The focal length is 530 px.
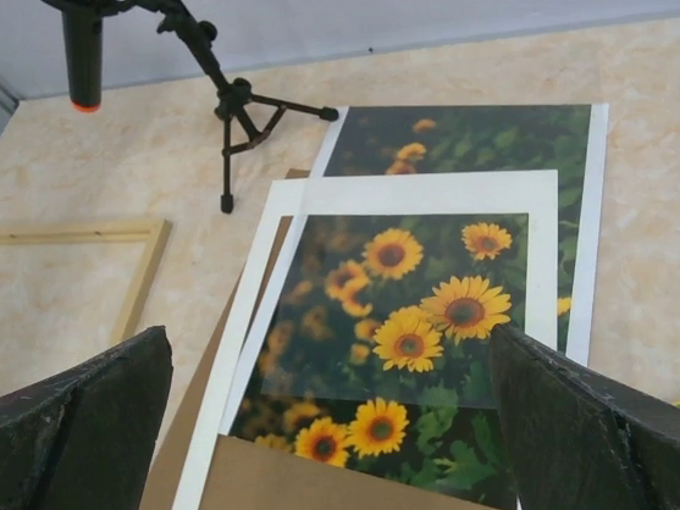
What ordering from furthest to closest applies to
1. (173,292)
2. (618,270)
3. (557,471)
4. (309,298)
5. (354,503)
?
(173,292) → (309,298) → (618,270) → (354,503) → (557,471)

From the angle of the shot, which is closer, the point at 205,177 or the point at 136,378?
the point at 136,378

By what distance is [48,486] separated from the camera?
84 millimetres

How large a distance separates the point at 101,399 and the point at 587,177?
0.483 m

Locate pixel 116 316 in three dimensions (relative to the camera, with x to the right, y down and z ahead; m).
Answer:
(-0.245, 0.068, 0.577)

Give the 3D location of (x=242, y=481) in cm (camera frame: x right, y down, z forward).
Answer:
(-8.2, 19.0, 43.9)

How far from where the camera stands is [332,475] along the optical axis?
41.9cm

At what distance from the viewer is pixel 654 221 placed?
447 millimetres

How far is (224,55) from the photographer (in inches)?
29.19

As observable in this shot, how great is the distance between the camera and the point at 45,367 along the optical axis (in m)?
0.570

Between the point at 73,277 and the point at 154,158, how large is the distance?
0.183 metres

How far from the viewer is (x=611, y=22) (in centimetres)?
57.6

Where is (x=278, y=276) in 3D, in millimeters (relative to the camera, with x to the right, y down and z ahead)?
(-62, 22, 534)

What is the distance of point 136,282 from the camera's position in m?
0.573

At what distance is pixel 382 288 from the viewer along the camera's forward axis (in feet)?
1.611

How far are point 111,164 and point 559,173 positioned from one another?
22.17 inches

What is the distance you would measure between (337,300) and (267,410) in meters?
0.118

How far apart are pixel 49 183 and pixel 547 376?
78.4 cm

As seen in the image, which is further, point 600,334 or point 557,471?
point 600,334

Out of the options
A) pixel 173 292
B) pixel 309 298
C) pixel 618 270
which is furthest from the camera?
pixel 173 292

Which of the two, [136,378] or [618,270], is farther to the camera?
[618,270]

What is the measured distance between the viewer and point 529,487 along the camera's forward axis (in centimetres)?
11.7

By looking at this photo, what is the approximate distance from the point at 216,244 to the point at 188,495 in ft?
0.845
